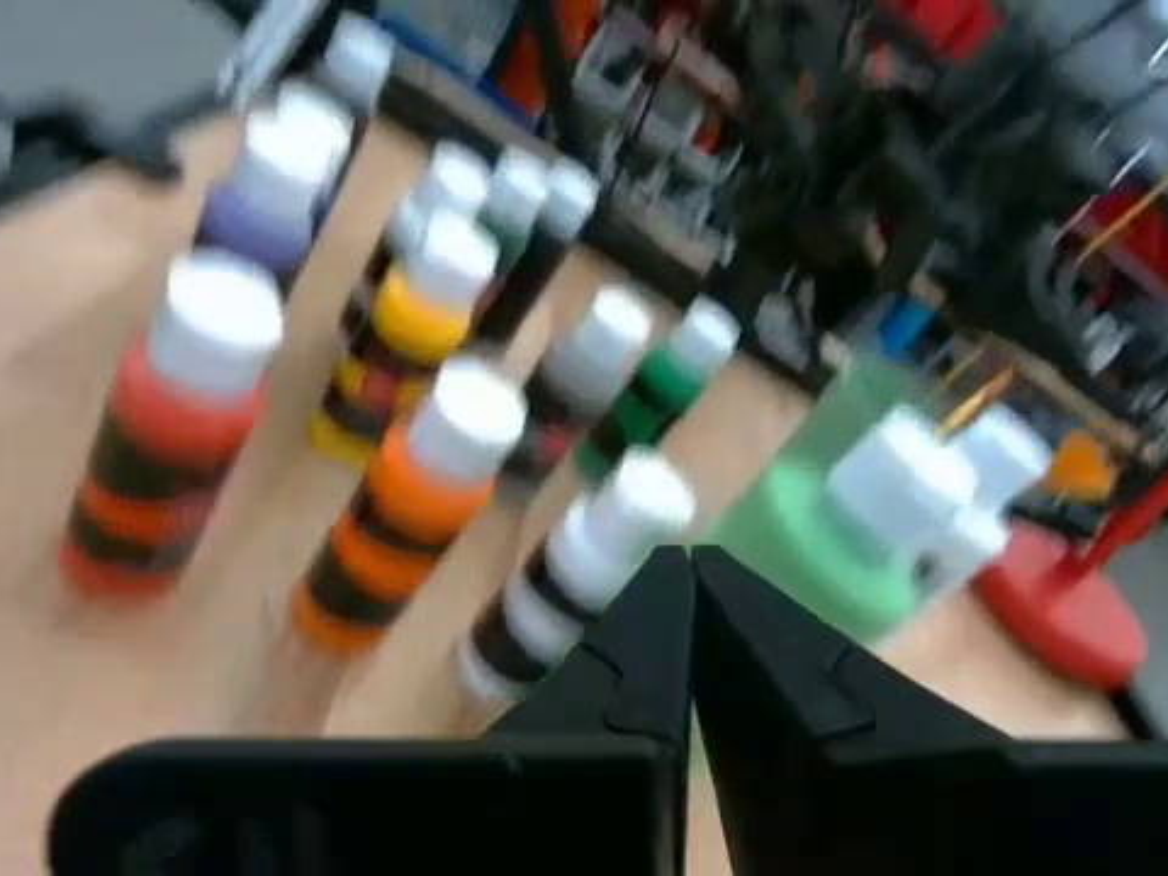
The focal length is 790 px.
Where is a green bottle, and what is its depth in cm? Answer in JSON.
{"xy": [677, 368], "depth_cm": 36.2}
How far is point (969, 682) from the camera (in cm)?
48.3
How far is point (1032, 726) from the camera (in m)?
0.491
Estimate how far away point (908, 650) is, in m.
0.466
